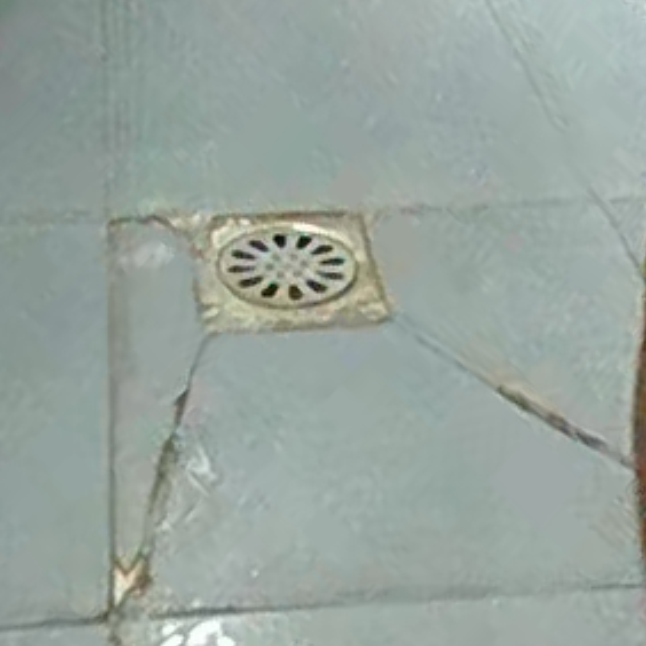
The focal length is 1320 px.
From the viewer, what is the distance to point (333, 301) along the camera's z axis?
28.98 inches

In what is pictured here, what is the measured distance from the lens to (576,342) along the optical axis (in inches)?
27.31

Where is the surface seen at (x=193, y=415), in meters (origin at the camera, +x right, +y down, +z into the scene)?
(-0.064, 0.045, 0.648)

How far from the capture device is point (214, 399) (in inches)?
26.13

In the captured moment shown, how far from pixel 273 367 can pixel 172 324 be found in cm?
6.1

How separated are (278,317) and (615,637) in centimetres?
27.1

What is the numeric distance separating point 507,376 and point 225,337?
0.489 feet

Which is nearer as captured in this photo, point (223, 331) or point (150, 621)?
point (150, 621)

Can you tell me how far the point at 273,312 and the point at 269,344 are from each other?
0.096 ft

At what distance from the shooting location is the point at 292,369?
690 millimetres

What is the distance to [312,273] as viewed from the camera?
0.754m

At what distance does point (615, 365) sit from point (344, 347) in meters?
0.140

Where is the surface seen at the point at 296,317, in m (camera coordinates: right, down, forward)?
(-0.015, -0.003, 0.725)

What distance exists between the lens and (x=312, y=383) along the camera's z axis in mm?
683

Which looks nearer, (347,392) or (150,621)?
(150,621)

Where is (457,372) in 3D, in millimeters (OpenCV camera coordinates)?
(70, 26, 692)

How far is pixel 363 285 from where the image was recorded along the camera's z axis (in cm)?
74.6

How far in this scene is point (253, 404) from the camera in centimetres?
66.6

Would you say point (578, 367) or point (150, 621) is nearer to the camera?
point (150, 621)

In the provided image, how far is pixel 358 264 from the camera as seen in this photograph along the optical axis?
2.496 feet
